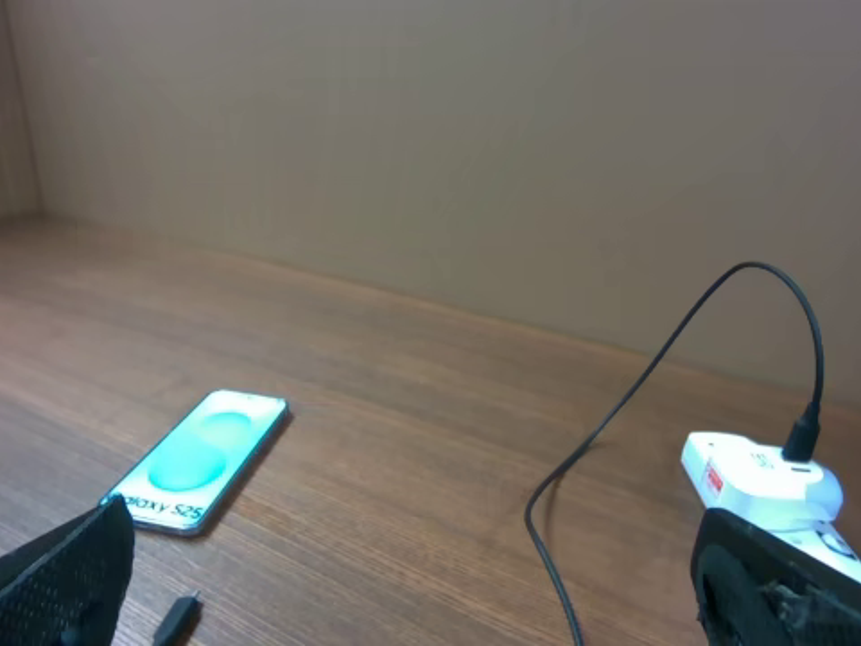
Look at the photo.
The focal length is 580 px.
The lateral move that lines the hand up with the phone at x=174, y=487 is 6.0 in to the left.
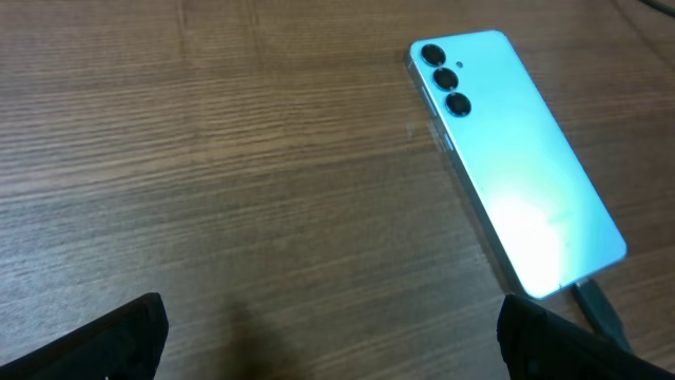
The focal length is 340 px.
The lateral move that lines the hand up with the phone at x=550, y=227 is 4.2 in to the right.
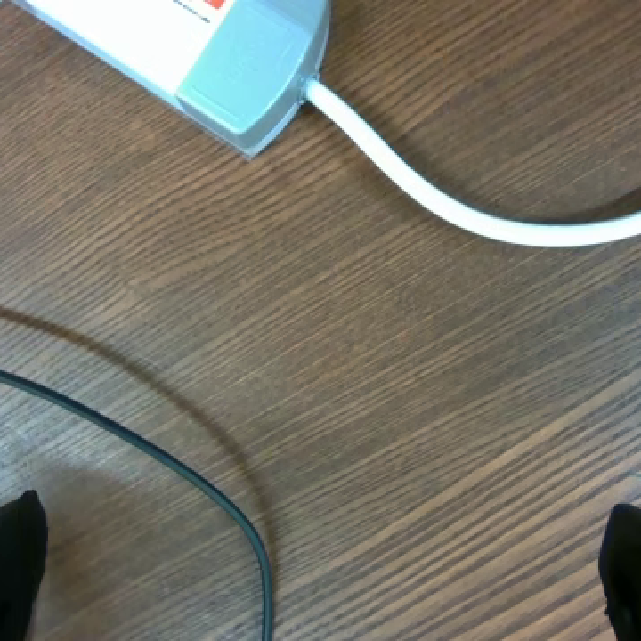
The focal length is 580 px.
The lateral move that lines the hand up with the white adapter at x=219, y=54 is 1.4 in to the left.
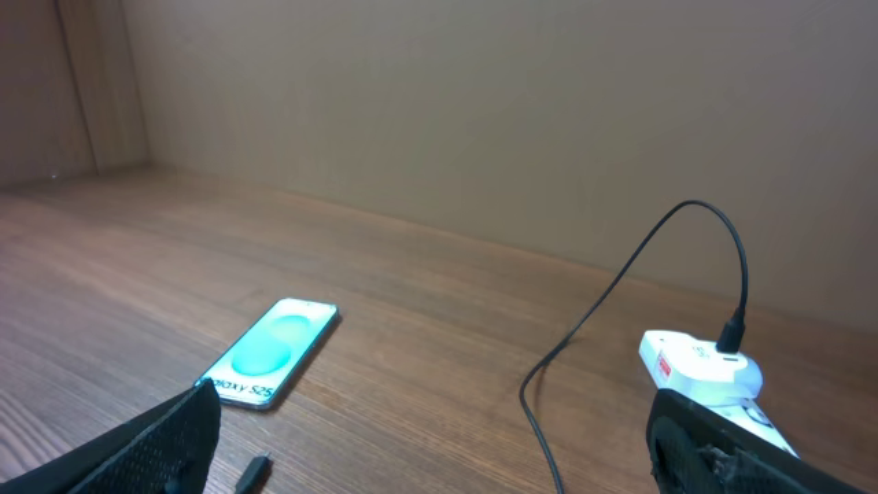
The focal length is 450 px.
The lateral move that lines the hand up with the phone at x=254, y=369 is 6.0 in to the left.
